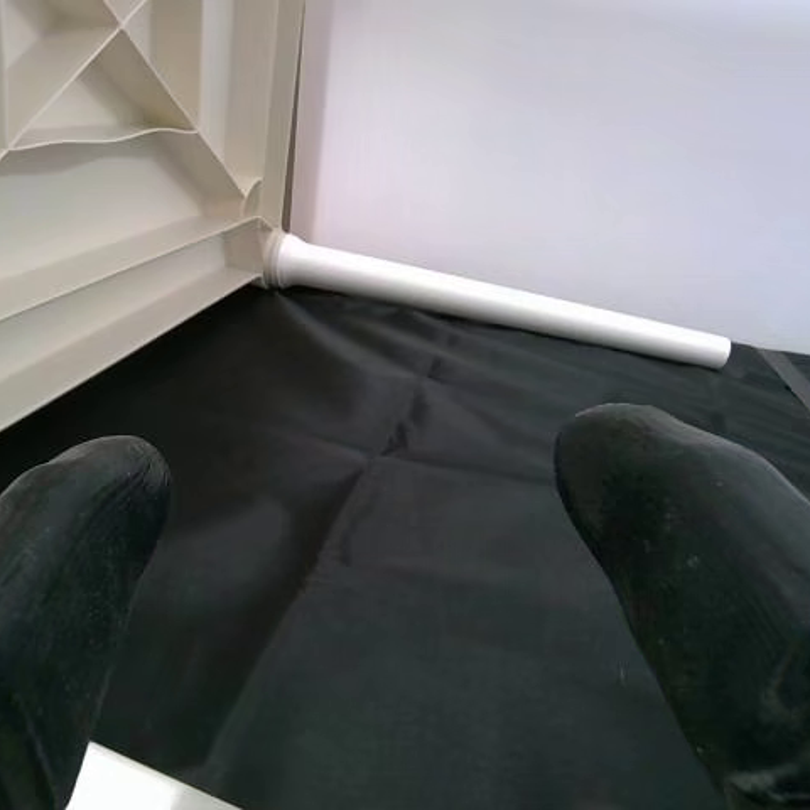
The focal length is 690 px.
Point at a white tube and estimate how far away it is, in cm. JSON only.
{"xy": [296, 262], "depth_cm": 60.2}
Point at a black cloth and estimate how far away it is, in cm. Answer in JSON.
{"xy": [378, 620], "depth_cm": 27.0}
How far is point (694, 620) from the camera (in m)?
0.07
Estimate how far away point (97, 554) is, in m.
0.07
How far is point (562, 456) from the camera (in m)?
0.10
